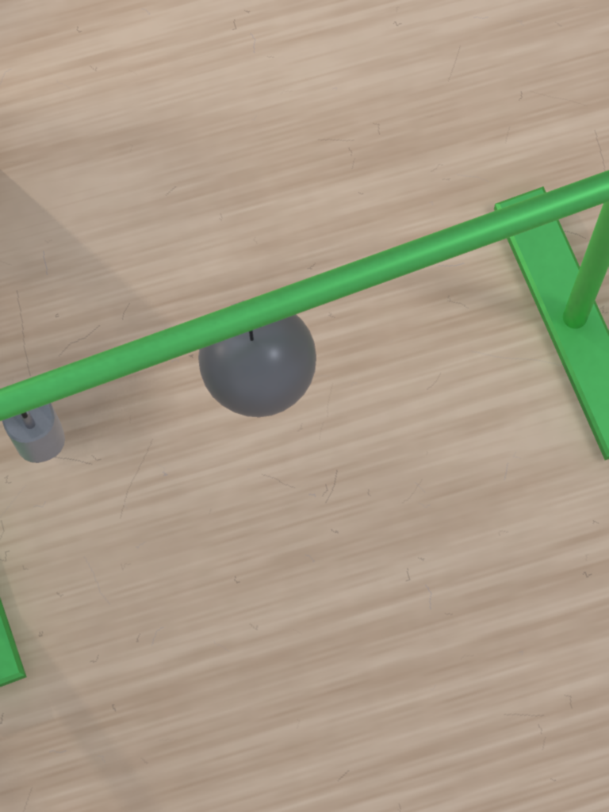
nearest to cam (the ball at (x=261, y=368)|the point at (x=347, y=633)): ball at (x=261, y=368)
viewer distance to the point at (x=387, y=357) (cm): 101.1
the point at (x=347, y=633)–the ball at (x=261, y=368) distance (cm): 19.5
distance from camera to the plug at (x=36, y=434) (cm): 83.6
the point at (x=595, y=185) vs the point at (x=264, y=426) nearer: point at (x=595, y=185)
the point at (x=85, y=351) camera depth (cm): 101.5
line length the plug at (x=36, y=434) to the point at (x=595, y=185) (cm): 28.1
